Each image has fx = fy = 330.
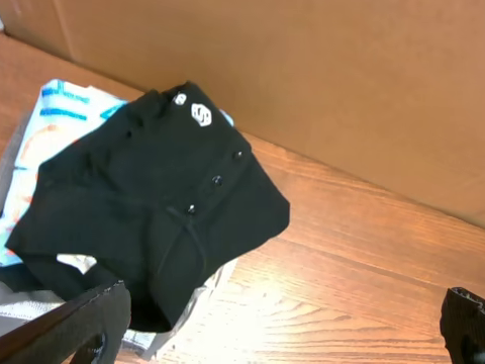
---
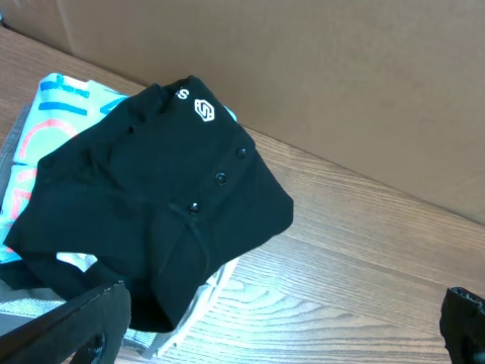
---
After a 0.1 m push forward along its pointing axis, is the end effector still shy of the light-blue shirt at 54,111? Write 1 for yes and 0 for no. 1
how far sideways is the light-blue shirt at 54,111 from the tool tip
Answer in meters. 0.225 to the left
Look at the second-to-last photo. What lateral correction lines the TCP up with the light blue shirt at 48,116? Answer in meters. 0.236 to the left
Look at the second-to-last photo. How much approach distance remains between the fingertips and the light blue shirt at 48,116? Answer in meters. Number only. 0.247
